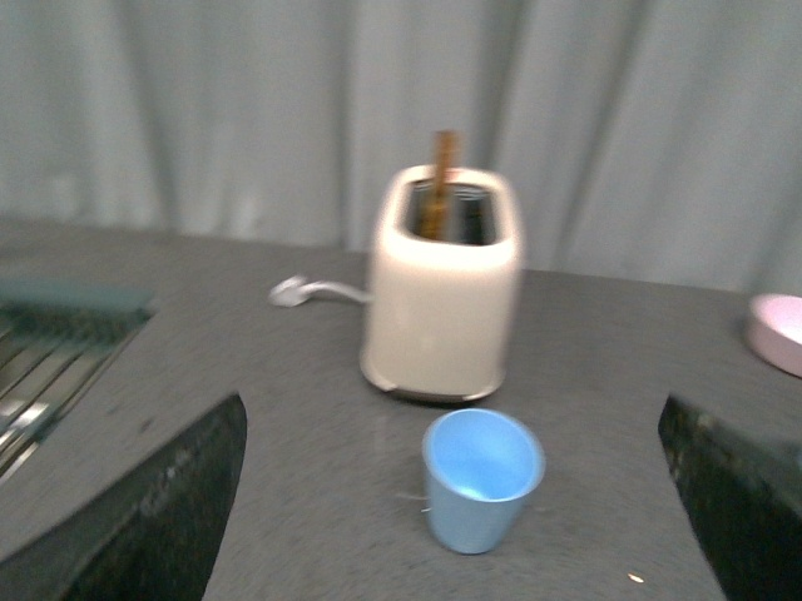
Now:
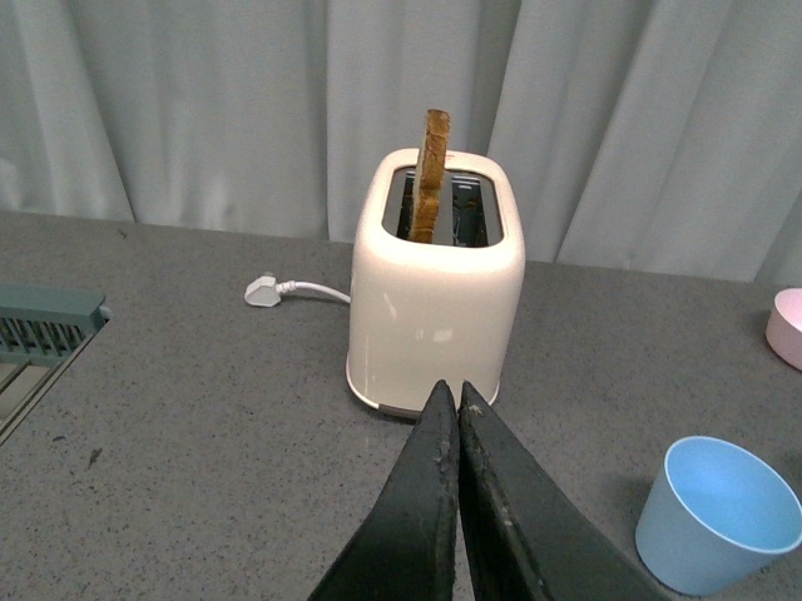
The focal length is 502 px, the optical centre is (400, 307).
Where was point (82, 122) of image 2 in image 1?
[131, 141]
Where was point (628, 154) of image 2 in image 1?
[620, 172]
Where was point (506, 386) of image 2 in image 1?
[507, 377]
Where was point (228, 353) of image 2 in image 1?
[258, 345]
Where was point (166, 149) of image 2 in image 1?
[203, 166]
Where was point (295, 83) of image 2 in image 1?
[320, 108]
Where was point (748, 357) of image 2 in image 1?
[733, 357]
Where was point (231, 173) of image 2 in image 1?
[261, 188]
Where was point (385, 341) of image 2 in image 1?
[398, 329]
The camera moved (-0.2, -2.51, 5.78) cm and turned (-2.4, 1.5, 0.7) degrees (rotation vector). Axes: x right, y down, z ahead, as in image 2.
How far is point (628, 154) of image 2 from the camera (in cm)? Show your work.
Same point in image 1: (620, 172)
Lens distortion: small
Without the rotation = (620, 172) rotated by (2.4, -1.5, -0.7) degrees = (605, 148)
Shift in x = 605 - 628 = -23 px
Pixels from centre = 605 - 400 = 205 px
Depth = (focal length * move right - pixels from centre * move ahead) / shift = (502 * (-0.2) - 205 * 5.78) / (-23) = (-100.4 - 1184.9) / (-23) = -1285.3 / (-23) = 55.9 cm
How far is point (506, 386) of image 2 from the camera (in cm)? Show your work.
Same point in image 1: (507, 377)
Lens distortion: small
Without the rotation = (507, 377) rotated by (2.4, -1.5, -0.7) degrees = (494, 354)
Shift in y = 354 - 386 = -32 px
Pixels from centre = 354 - 307 = 47 px
Depth = (focal length * move down - pixels from centre * move ahead) / shift = (502 * (-2.51) - 47 * 5.78) / (-32) = (-1260.02 - 271.66) / (-32) = -1531.68 / (-32) = 47.9 cm
